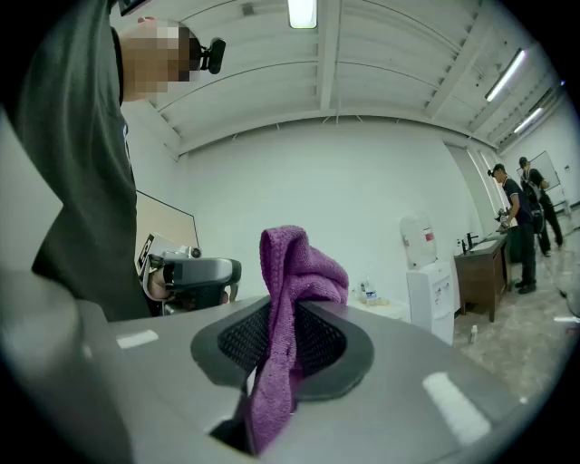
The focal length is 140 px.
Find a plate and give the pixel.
I can't answer that: there isn't a plate in the photo.
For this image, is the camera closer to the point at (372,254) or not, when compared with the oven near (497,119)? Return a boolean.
I can't find the oven in this picture.
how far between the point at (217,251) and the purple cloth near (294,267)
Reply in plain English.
I'd say 135.9 cm.
